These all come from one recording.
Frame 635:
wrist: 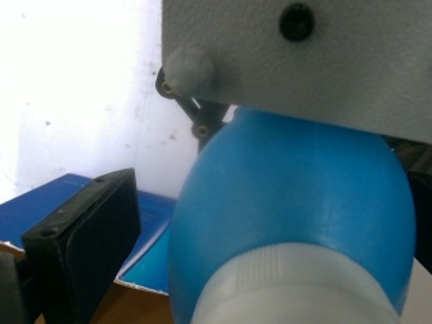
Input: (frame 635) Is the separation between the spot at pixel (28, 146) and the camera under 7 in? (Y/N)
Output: N
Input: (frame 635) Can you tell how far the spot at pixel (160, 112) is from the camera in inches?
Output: Around 14.0 in.
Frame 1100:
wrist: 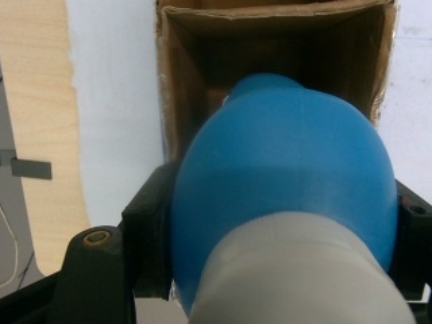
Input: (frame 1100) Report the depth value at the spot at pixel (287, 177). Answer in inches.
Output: Around 2.7 in.
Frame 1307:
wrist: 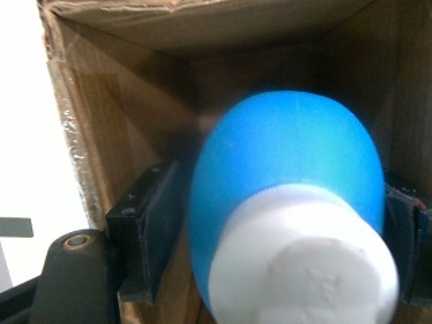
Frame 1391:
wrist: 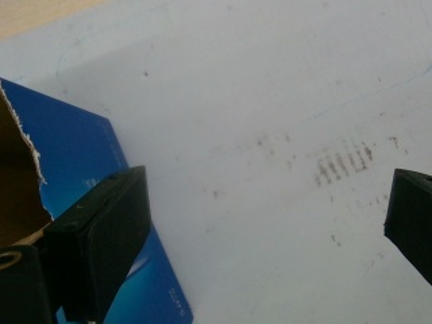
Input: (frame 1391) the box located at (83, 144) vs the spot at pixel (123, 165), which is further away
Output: The spot at pixel (123, 165) is farther.
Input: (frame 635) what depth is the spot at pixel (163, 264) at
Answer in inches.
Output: About 10.0 in.
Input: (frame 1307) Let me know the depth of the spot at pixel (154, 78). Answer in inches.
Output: Depth: 5.4 in.
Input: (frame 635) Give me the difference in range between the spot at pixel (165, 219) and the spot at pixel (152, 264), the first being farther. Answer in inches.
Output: 3.0 in, approximately.
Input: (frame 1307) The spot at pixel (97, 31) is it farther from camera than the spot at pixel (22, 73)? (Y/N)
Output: N
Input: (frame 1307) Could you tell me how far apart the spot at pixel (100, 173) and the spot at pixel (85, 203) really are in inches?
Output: It's about 0.6 in.
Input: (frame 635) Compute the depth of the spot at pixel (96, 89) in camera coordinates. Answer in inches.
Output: Somewhere near 14.1 in.
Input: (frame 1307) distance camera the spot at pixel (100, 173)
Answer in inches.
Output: 3.3 in, roughly.
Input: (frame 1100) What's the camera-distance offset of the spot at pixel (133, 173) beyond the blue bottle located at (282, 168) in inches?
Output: 10.4 in behind.
